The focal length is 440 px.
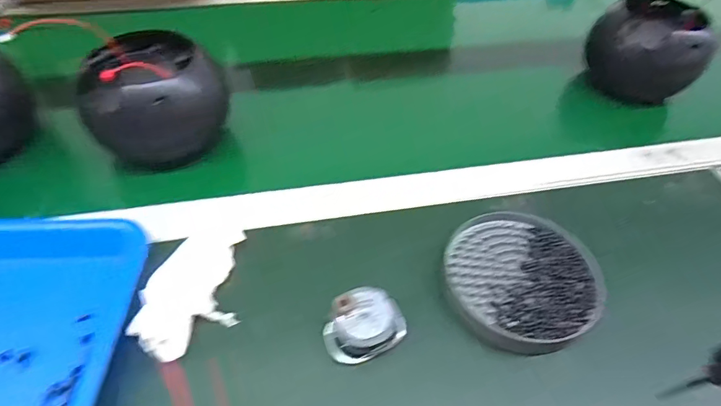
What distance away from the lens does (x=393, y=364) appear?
367mm

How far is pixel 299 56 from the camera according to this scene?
82.3 cm

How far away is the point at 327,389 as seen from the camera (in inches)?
14.18

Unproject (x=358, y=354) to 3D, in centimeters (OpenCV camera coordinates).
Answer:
(-0.1, 10.3, 29.9)

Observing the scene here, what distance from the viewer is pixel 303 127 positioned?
2.954ft

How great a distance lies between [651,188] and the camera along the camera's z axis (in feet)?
1.520

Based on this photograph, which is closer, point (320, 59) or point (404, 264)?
point (404, 264)

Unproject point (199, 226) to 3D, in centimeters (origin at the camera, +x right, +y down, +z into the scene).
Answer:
(-12.9, 1.9, 35.3)

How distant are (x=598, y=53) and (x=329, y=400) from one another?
1.602 feet

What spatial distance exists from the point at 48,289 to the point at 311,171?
65.2 centimetres

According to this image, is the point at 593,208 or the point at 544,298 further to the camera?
the point at 593,208

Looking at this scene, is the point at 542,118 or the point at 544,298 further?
the point at 542,118

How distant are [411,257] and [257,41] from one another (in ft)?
1.854

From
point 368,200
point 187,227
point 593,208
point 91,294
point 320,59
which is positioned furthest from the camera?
point 320,59

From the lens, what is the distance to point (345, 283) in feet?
1.255

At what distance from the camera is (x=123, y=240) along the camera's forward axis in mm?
330

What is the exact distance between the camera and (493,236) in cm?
36.1

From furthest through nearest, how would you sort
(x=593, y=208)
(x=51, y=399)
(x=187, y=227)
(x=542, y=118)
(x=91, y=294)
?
(x=542, y=118) → (x=593, y=208) → (x=187, y=227) → (x=91, y=294) → (x=51, y=399)

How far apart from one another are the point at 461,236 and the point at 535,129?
36.5 cm

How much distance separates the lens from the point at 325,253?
1.254 feet

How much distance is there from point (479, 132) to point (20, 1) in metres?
0.714

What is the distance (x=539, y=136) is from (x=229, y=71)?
535 millimetres

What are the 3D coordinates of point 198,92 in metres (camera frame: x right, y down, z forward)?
(-0.148, -0.101, 0.402)
